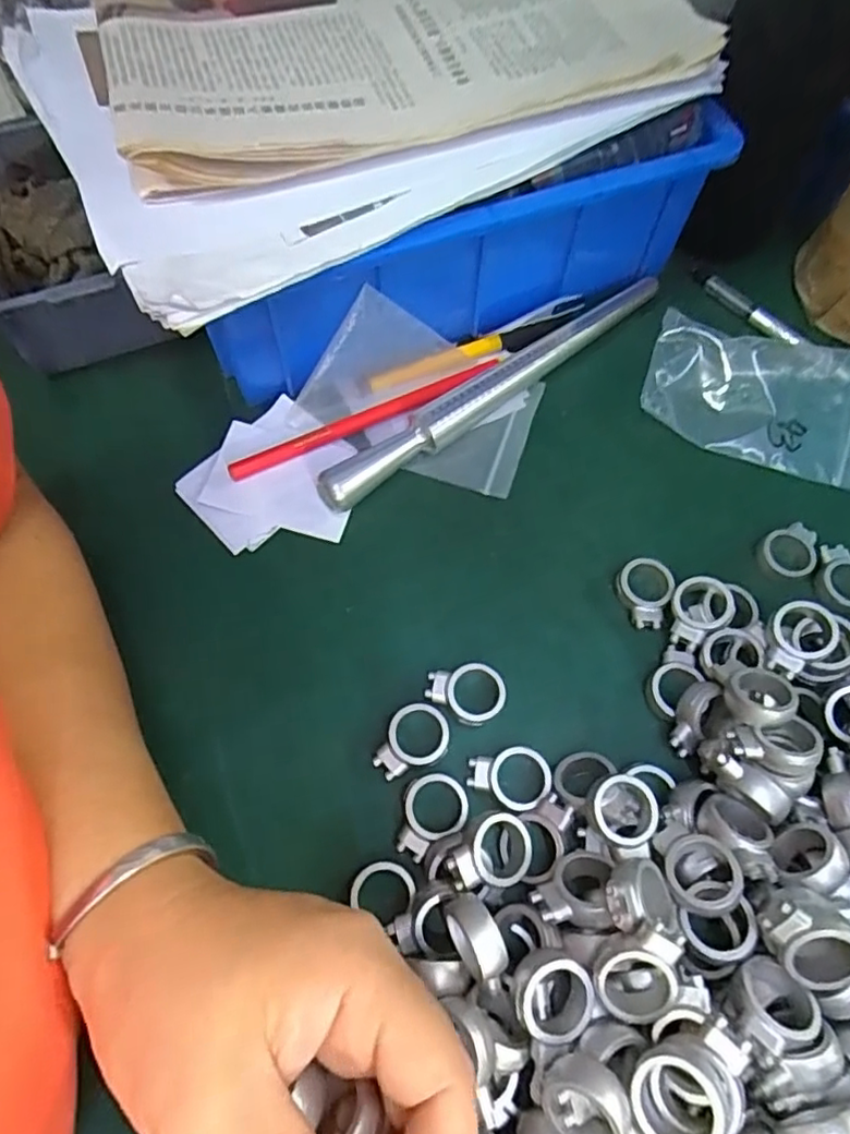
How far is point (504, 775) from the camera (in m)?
0.264
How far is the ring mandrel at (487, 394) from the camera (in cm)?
35.2
